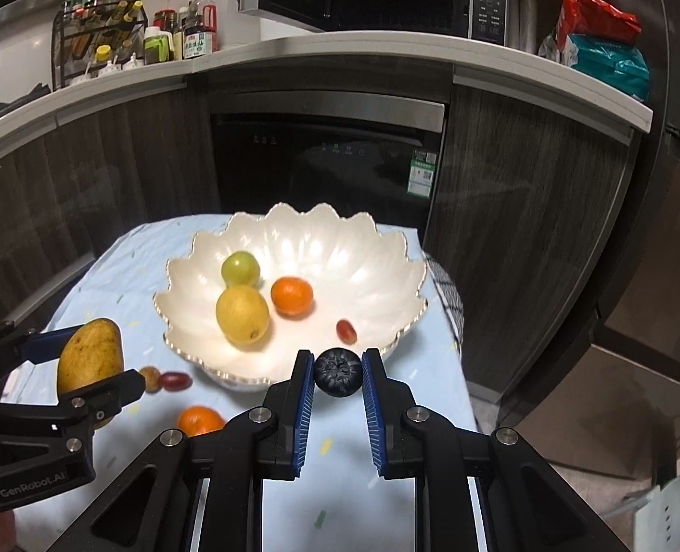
Please report the distance between the lens and the point at column 212, row 459.
1. 0.7 centimeters
2. 6.1 centimeters
3. 1.4 centimeters
4. 2.9 centimeters
2

Between the point at column 398, row 269 and the point at column 269, row 461, how far is it?
1. 59.3 centimeters
2. 121.6 centimeters
3. 28.9 centimeters
3

So how far away from us is the point at column 429, row 240 in this picture?
1. 88.6 centimeters
2. 55.1 centimeters
3. 142.5 centimeters
2

Does the point at column 205, row 72 appear deeper in the image than the point at column 197, row 417?
1. Yes
2. No
1

Find the depth of the point at column 269, row 461.
1. 3.8 centimeters
2. 6.1 centimeters
3. 9.8 centimeters
4. 2.4 centimeters
2

Please compute the straight-line distance between the point at column 179, row 206 and the point at column 212, row 459.
1. 82.1 centimeters
2. 40.2 centimeters
1

